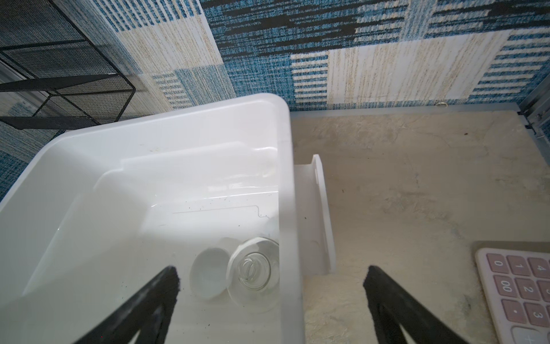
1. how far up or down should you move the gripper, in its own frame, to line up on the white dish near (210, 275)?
Move the gripper 15.9 cm down.
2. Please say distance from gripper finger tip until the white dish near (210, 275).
Around 21.6 cm to the white dish near (210, 275).
